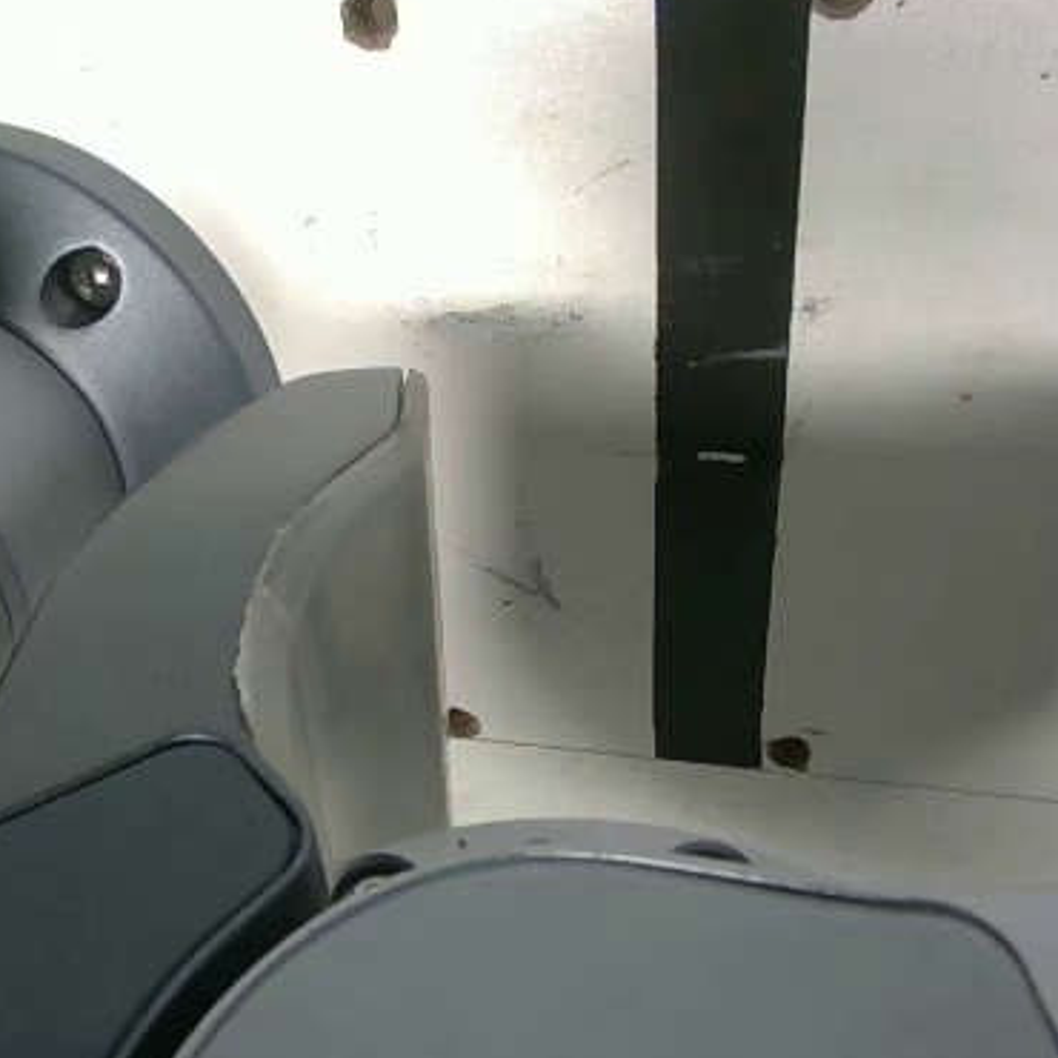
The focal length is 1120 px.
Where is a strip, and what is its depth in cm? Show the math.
Location: (724, 341)
Edges: (657, 333), (791, 334)
Apparent size = sqrt((791 - 657)^2 + (334 - 333)^2) = 134 px
Actual size ≈ 2.0 cm
Distance from the camera = focal length * actual size / apparent size = 1120 * 2.0 / 134 = 16.7 cm
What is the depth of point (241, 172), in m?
0.177
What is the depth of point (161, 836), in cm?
6.9
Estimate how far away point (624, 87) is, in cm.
15.7
